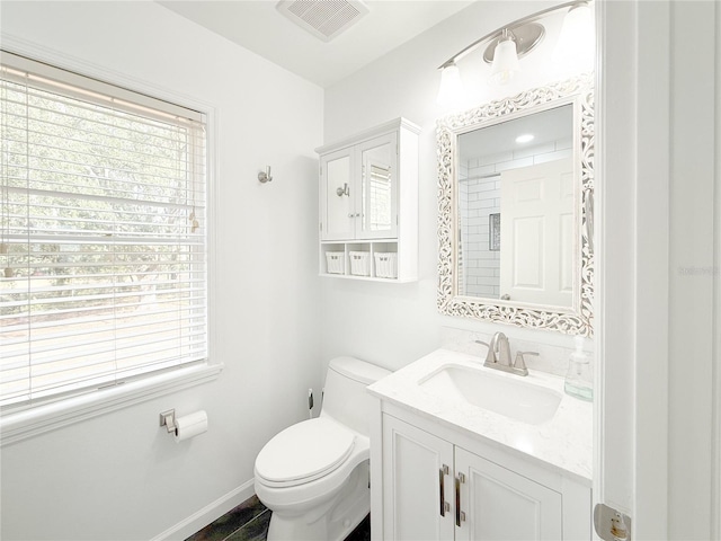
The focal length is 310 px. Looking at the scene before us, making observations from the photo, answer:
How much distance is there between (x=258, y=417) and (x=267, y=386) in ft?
0.58

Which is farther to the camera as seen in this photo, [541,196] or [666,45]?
[541,196]

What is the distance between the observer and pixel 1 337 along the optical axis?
1068mm

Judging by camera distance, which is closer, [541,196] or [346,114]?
[541,196]

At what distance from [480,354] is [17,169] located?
194 cm

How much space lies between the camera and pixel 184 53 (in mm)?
1463

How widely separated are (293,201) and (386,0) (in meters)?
1.09

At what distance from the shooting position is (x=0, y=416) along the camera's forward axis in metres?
1.07

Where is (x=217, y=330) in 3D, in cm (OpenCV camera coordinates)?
(-74, 31, 159)

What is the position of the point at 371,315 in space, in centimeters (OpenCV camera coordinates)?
(6, 27, 184)

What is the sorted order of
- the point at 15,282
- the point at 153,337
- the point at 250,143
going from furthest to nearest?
the point at 250,143 → the point at 153,337 → the point at 15,282

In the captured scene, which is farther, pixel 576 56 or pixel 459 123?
pixel 459 123

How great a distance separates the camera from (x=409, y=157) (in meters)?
1.52

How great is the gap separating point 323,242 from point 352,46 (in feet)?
3.56

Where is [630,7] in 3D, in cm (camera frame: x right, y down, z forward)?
(33, -32, 37)

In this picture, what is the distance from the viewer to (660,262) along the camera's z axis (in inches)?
13.9

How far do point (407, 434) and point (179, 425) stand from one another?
1.05m

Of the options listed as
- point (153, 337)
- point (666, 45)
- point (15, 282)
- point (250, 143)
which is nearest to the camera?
point (666, 45)

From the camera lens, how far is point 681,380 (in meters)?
0.35

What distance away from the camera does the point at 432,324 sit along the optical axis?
1.56m

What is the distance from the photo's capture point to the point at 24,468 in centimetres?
110

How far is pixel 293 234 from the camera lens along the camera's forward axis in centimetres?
194

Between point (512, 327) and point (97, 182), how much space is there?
182 cm
